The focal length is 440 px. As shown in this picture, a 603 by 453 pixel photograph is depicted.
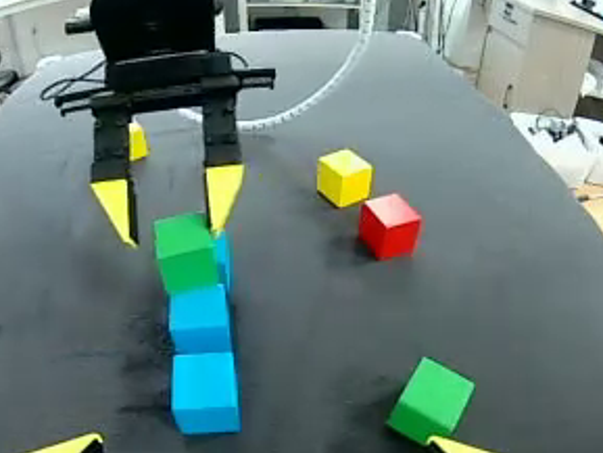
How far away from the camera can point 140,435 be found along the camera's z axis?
0.199m

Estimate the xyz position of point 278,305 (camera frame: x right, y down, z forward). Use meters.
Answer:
(-0.014, 0.049, 0.270)

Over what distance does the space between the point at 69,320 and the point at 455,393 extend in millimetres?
235

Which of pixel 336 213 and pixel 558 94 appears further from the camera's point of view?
pixel 558 94

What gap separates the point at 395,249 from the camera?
30.0 centimetres

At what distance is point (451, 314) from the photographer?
0.881 feet

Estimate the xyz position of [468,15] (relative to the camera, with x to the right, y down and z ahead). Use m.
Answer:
(0.918, -1.166, 2.084)

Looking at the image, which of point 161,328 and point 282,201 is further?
point 282,201

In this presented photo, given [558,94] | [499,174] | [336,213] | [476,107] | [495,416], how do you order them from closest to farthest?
[495,416] → [336,213] → [499,174] → [476,107] → [558,94]

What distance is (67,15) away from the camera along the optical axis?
263.4 cm

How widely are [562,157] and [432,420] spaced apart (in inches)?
76.65

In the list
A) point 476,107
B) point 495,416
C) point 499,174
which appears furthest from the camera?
point 476,107

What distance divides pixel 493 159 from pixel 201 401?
0.371m

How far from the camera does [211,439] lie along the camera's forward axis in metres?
0.201

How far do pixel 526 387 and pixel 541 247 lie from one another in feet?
0.454

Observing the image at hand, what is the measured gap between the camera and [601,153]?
1.724 m

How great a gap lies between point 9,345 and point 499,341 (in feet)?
1.043

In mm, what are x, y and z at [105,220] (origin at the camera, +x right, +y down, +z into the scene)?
(-157, -8, 330)

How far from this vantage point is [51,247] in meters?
0.304

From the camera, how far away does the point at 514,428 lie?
207 mm

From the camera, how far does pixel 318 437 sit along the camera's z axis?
8.06 inches

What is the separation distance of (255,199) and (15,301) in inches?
7.94

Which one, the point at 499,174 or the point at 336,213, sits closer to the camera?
the point at 336,213
